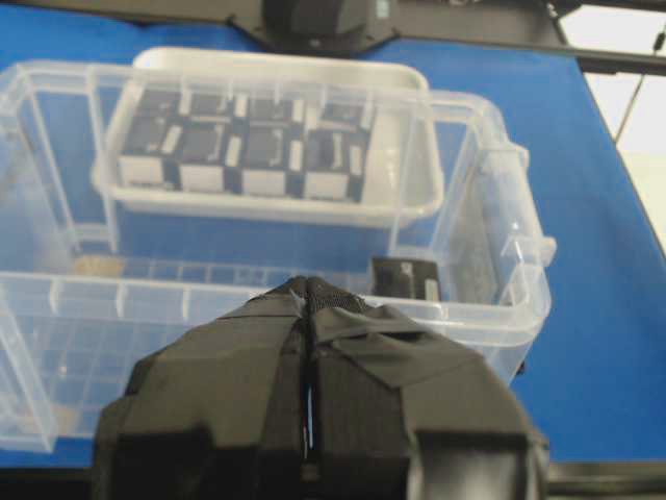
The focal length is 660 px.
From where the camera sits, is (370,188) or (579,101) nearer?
(370,188)

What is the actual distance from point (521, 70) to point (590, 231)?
29.1 centimetres

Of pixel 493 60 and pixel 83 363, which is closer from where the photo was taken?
pixel 83 363

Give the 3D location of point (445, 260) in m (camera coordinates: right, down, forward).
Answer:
(0.092, 0.011, 0.488)

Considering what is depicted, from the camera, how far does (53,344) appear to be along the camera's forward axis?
0.35 m

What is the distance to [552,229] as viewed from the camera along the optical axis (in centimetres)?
60.2

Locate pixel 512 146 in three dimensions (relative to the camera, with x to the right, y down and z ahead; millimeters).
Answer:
(119, -62, 413)

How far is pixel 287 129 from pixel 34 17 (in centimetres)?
48.3

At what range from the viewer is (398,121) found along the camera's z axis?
46.0cm

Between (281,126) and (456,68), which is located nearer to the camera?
(281,126)

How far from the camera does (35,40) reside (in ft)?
2.45

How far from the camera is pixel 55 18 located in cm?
78.6

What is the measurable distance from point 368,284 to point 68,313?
0.811 feet

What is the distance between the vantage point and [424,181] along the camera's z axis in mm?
486

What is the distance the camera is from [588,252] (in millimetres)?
586

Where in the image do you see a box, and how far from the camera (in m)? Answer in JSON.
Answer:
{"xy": [406, 279], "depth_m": 0.471}

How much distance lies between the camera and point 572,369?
0.49 meters

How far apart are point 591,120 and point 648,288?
0.846ft
